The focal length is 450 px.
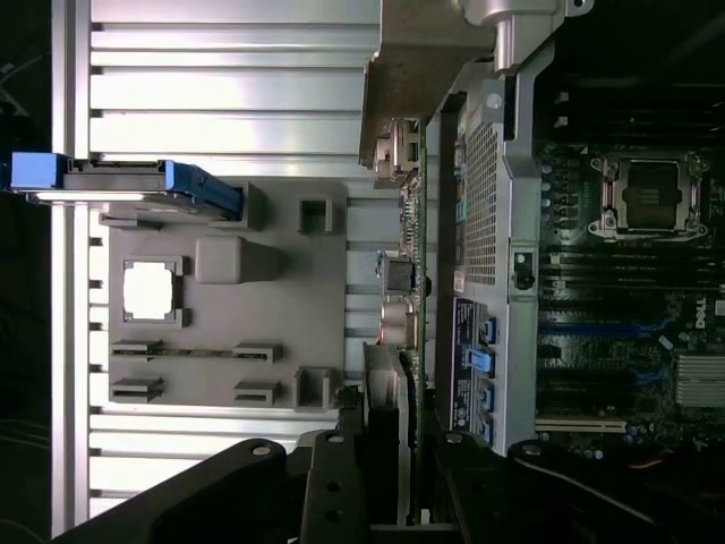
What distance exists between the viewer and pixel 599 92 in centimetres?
37.8

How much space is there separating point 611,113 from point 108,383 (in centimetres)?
51.0

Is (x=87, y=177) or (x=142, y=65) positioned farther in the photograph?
(x=142, y=65)

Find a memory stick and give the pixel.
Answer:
(193, 348)

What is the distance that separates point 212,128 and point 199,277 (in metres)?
0.204

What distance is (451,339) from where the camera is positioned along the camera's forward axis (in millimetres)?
392

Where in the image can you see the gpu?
[399,285]

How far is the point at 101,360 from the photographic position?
1.377 ft

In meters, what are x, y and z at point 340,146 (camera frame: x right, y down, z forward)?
(-0.019, -0.119, 0.406)

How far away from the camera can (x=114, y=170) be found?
0.842 ft

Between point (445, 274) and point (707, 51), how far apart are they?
0.250 m

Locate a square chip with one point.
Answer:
(154, 289)

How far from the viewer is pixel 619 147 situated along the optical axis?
37.9cm

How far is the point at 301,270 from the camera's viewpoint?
406 millimetres

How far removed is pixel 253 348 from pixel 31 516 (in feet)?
4.673

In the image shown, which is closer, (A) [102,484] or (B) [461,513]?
(B) [461,513]

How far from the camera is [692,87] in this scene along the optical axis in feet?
1.230

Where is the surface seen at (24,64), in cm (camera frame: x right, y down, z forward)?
(-96.3, -61.0, 126.1)

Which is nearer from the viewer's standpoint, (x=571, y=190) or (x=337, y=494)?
(x=337, y=494)

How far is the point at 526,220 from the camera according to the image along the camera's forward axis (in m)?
0.237
